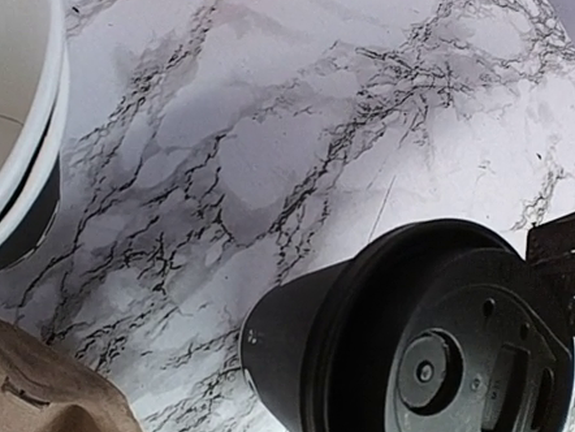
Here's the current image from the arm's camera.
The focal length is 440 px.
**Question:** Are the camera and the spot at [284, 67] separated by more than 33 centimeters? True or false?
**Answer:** False

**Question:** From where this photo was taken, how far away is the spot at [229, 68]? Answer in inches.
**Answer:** 8.6 inches

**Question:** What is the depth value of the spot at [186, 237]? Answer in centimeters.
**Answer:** 19.4 centimeters

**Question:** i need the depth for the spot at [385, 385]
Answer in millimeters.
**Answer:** 84 millimeters

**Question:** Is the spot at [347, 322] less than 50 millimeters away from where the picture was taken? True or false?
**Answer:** False

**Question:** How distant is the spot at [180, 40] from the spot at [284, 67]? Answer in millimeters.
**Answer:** 57 millimeters

